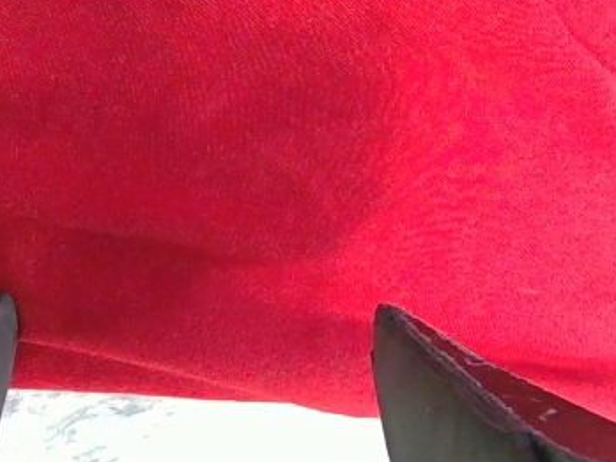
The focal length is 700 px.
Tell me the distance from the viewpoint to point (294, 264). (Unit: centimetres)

About 17.8 centimetres.

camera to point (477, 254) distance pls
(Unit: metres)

About 0.209 metres.

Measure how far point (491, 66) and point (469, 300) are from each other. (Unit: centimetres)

About 7.1 centimetres.

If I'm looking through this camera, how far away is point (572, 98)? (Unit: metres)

About 0.197 metres.

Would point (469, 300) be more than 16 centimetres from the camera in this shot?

Yes.

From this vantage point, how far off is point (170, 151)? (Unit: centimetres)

About 14.7 centimetres.

